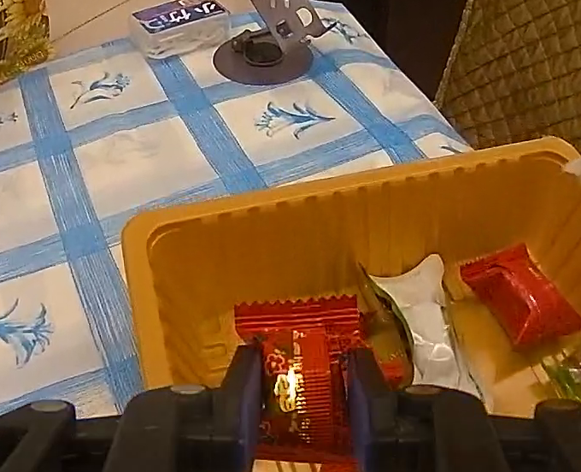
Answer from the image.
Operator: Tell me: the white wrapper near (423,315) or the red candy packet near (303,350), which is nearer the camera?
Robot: The red candy packet sits closer.
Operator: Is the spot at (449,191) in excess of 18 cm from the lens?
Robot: Yes.
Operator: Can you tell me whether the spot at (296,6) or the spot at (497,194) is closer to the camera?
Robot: The spot at (497,194).
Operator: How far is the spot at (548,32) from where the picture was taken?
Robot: The camera is 78.5 cm from the spot at (548,32).
